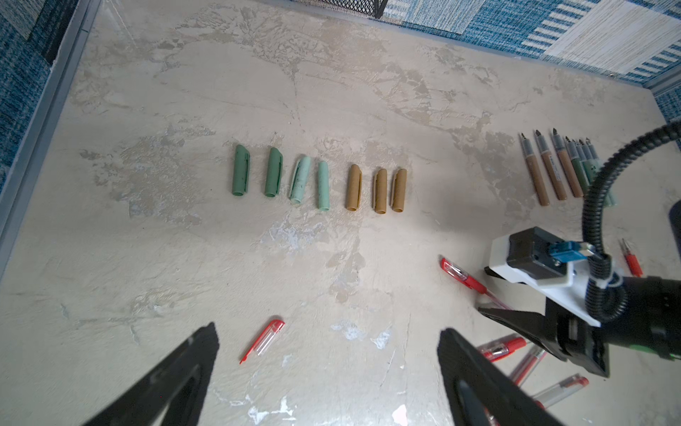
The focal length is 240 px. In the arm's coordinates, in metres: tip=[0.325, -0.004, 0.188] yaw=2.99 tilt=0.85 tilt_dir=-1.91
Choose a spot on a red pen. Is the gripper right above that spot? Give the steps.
Red pen: pixel (450, 268)
Where the gripper would land: (290, 318)
Offset right in the image ~ 0.206 m
Offset up in the image ~ 0.053 m
Image right, in the arm's axes = (cos(yaw), sin(yaw)) = (cos(2.99), sin(2.99)) = (-0.989, 0.151)
Image up, in the arm's axes = (-sin(yaw), cos(yaw)) = (-0.151, -0.989)
Move = offset right * image right + offset up * image up = 0.206 * (-0.989, 0.151) + 0.053 * (-0.151, -0.989) = (-0.212, -0.021) m
New position = tip + move = (0.325, -0.004) + (-0.212, -0.021) = (0.113, -0.025) m
Length of the move = sqrt((-0.212)**2 + (-0.021)**2) = 0.213 m
Lined up (within 0.02 m)? 0.213 >= 0.02, so no
